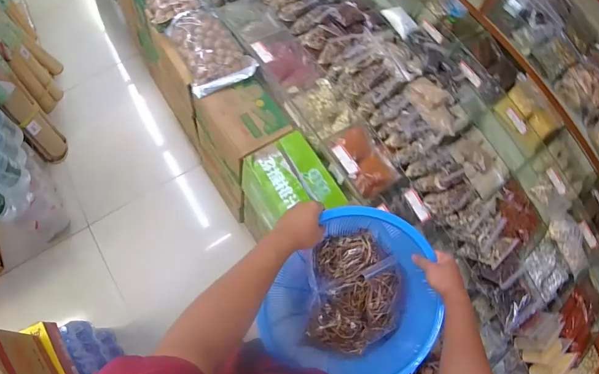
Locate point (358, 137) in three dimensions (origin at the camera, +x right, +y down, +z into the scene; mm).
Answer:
(174, -144, 1101)

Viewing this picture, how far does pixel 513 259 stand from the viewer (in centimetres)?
89.4

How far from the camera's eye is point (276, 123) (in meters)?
1.117

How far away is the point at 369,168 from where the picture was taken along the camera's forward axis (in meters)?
1.066

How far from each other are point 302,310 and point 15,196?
46.99 inches

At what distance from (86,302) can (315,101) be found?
5.227ft

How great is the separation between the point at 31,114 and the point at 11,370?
4.075 ft

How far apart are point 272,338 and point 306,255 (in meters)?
0.184

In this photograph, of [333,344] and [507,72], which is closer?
[333,344]

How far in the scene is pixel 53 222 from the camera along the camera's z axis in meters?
1.430

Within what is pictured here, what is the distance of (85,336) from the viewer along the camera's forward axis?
1.107 metres

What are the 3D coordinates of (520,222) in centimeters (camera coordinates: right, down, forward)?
(68.9, 11.2, 102.5)

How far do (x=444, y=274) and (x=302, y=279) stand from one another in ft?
0.916

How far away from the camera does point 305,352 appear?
69.1 centimetres

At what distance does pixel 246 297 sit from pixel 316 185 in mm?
591

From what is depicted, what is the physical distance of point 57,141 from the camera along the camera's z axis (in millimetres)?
1576

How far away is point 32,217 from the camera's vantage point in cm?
128.7

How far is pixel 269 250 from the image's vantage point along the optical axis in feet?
1.846

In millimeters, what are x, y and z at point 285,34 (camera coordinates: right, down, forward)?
(-39, -517, 1212)
